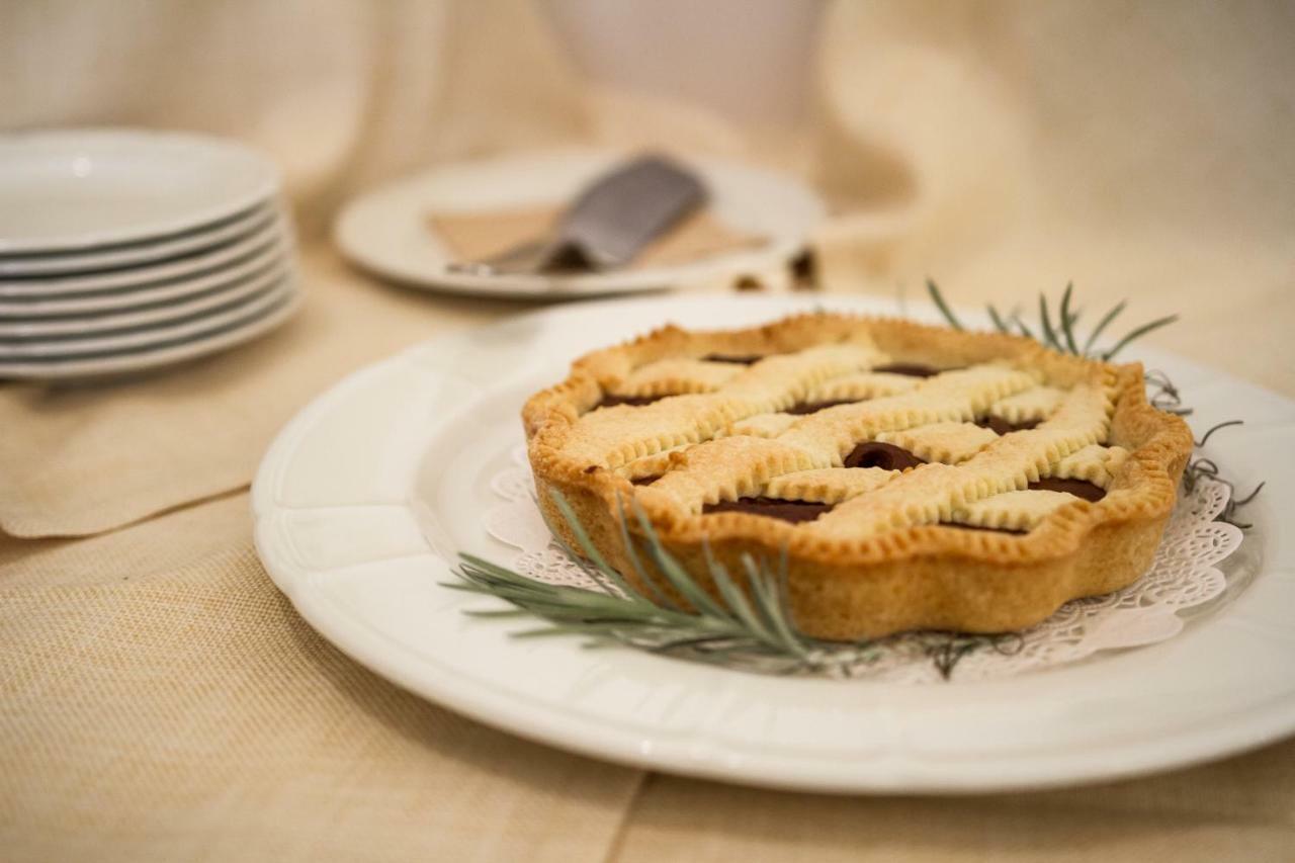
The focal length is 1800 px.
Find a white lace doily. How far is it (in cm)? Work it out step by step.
Position in the image: (1034, 650)
Edge pixels: (490, 530), (1220, 592)
Apparent span = √((1220 - 490)² + (592 - 530)²) = 733 px
Actual span ≈ 22.6 cm
Distance = focal length · actual span / apparent span = 1800 · 22.6 / 733 = 55.5 cm
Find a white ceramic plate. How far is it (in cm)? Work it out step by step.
Position in the image: (555, 181)
Edge pixels: (334, 229), (819, 217)
Apparent span = √((819 - 334)² + (229 - 217)²) = 485 px
Actual span ≈ 25.3 cm
Distance = focal length · actual span / apparent span = 1800 · 25.3 / 485 = 93.9 cm
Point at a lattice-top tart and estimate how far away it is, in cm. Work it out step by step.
Position in the image: (865, 469)
Edge pixels: (528, 433), (1171, 495)
Apparent span = √((1171 - 528)² + (495 - 433)²) = 646 px
Actual span ≈ 20.9 cm
Distance = focal length · actual span / apparent span = 1800 · 20.9 / 646 = 58.2 cm
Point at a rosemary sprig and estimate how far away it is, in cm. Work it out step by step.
Position in the image: (698, 624)
Edge pixels: (457, 571), (1002, 649)
Apparent span = √((1002 - 457)² + (649 - 571)²) = 551 px
Actual span ≈ 16.0 cm
Distance = focal length · actual span / apparent span = 1800 · 16.0 / 551 = 52.3 cm
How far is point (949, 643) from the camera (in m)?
0.531
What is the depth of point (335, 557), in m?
0.556
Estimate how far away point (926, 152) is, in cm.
89.7
